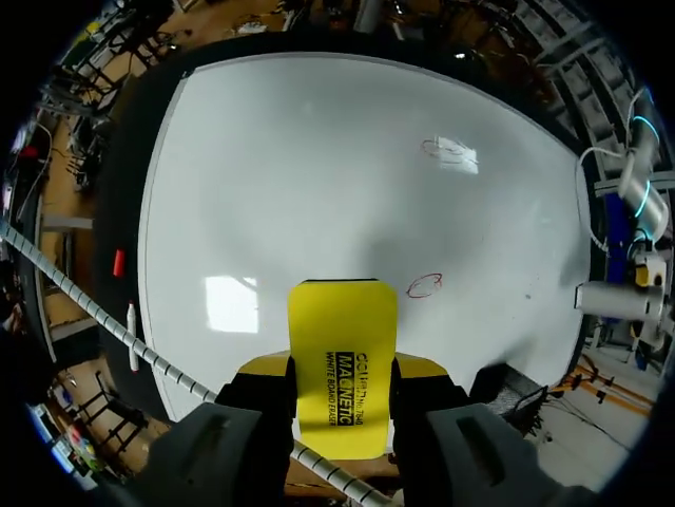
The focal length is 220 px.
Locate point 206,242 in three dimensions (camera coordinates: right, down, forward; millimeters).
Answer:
(-150, -18, 210)

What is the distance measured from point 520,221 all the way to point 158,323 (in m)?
0.522

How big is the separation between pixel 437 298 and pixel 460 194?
0.128m

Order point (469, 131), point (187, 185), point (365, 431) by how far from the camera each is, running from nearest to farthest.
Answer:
point (365, 431), point (187, 185), point (469, 131)

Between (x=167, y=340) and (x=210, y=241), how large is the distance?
0.151 meters

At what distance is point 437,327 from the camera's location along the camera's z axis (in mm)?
240

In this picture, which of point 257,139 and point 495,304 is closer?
point 257,139

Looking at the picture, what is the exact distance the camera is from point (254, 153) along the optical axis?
21.2cm

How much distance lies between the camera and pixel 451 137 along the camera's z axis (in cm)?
23.3

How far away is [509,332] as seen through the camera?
25.6 centimetres

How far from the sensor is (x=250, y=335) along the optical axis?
21.9cm

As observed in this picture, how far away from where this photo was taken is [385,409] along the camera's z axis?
87mm

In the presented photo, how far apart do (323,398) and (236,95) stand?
324mm

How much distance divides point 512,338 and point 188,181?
499 millimetres

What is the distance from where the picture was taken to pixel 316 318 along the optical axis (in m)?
0.092

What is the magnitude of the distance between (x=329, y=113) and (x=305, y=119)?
0.029 m

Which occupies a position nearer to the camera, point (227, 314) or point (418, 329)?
point (227, 314)

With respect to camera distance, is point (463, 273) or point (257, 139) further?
point (463, 273)

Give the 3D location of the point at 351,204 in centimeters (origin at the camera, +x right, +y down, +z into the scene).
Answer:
(0.9, -5.6, 22.5)

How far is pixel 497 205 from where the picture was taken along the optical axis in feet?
0.797

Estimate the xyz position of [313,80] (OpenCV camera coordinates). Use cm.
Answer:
(-3.7, -22.4, 21.4)

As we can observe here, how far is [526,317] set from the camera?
259mm

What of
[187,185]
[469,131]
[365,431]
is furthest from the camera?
[469,131]
